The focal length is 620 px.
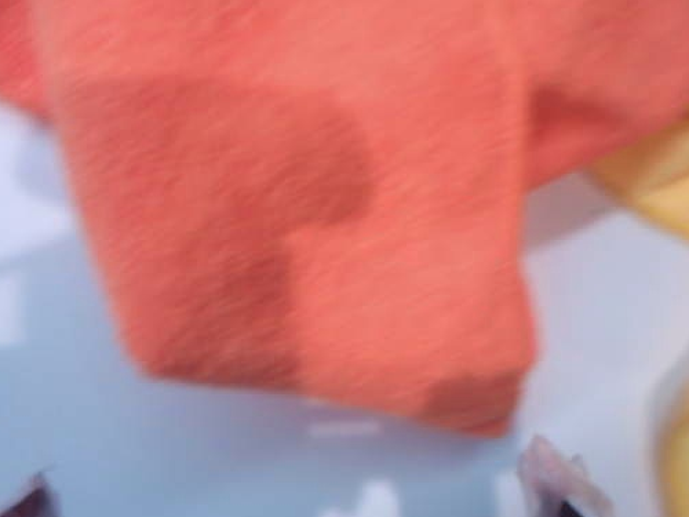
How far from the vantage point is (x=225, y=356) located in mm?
121

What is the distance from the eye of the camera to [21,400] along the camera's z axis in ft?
0.581

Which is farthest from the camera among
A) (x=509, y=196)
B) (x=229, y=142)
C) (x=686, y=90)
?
(x=686, y=90)

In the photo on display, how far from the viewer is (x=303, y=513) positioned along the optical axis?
0.611 feet

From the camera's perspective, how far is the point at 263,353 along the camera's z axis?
0.124 m

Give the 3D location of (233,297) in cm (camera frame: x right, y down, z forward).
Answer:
(-2.1, 0.7, 11.9)

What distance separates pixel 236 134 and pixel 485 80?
0.054 meters

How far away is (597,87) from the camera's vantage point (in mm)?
149

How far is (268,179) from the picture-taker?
119 mm

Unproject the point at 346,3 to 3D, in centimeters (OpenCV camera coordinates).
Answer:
(0.0, -5.4, 13.4)

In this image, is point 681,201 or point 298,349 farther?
point 681,201

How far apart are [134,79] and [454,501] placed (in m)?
0.150

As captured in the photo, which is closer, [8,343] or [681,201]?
[8,343]

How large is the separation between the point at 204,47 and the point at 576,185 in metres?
0.132

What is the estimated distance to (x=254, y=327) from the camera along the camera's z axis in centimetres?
12.2

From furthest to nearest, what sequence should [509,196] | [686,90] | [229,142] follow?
[686,90]
[509,196]
[229,142]

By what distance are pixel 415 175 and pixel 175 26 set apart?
54 millimetres

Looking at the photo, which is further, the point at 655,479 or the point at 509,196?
the point at 655,479

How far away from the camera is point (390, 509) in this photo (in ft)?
0.622

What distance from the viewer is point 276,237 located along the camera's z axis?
0.120 m

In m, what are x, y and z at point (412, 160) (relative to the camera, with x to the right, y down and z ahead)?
(0.014, -0.020, 0.128)

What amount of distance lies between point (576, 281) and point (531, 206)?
29 mm

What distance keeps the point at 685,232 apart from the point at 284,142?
149 millimetres
